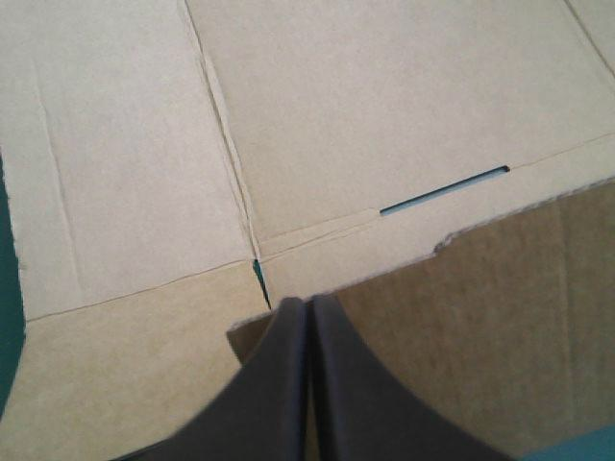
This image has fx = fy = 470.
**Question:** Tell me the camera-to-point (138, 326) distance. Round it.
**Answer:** 0.21 meters

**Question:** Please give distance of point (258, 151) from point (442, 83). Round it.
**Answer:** 0.09 meters

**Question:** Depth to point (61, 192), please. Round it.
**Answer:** 0.23 meters

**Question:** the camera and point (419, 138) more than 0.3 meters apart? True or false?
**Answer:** false

